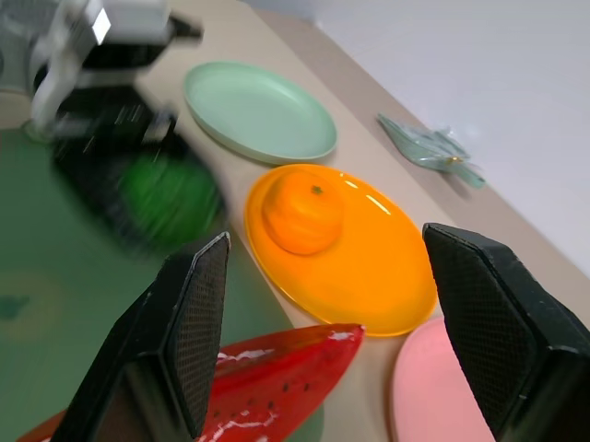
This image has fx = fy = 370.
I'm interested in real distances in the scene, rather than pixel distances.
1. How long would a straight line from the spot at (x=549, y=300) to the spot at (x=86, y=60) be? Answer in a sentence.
Going straight from the spot at (x=549, y=300) to the spot at (x=86, y=60) covers 20.2 cm.
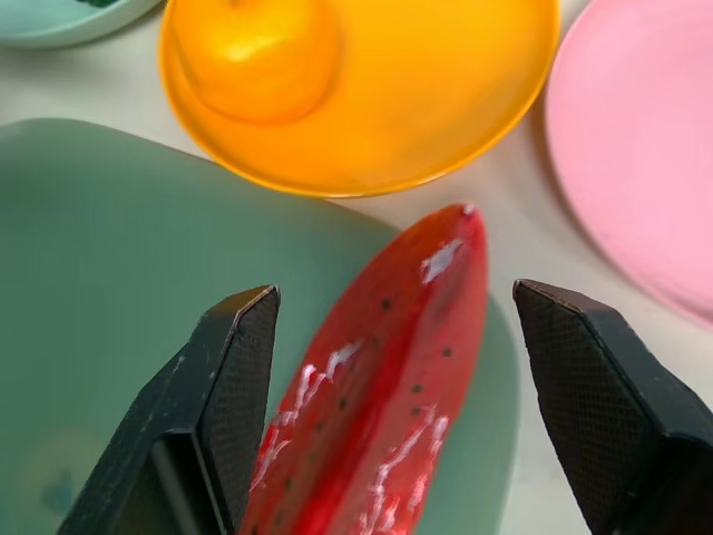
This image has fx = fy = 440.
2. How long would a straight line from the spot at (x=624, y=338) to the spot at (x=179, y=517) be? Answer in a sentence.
Going straight from the spot at (x=624, y=338) to the spot at (x=179, y=517) covers 7.2 cm.
